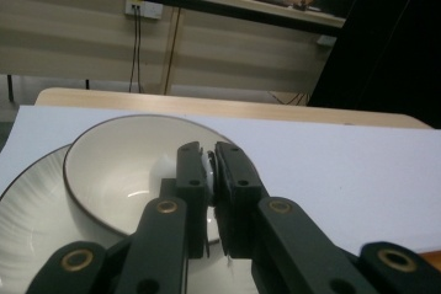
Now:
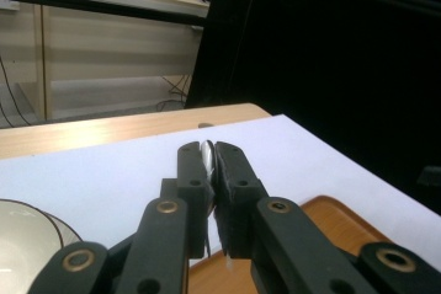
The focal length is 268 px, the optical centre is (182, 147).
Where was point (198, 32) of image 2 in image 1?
[326, 47]
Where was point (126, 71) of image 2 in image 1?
[240, 83]
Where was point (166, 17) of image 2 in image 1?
[298, 26]
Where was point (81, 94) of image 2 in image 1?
hidden
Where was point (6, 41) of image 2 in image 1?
[144, 45]
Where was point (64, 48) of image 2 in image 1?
[189, 55]
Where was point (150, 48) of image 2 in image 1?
[269, 61]
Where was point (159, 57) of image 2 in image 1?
[276, 71]
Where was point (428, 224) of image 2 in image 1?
out of view
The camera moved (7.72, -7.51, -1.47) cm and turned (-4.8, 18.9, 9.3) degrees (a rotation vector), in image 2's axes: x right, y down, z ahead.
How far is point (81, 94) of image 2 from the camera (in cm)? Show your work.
Same point in image 1: hidden, so can't triangulate
Depth: about 173.5 cm
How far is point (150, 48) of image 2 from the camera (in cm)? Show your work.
Same point in image 1: (269, 61)
Lens distortion: small
With the camera's turn undone = (269, 61) rotated by (4.8, -18.9, -9.3) degrees = (163, 34)
Shift in y = 34 - 48 = -14 px
Pixels from centre = 34 - 147 = -113 px
Depth = (focal length * move down - pixels from centre * move ahead) / shift = (268 * (-7.51) - (-113) * (-1.47)) / (-14) = (-2012.68 - 166.11) / (-14) = -2178.79 / (-14) = 155.6 cm
